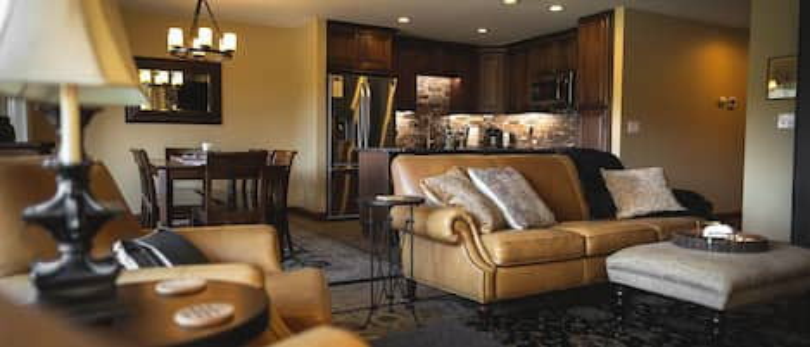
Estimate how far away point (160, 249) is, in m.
1.803
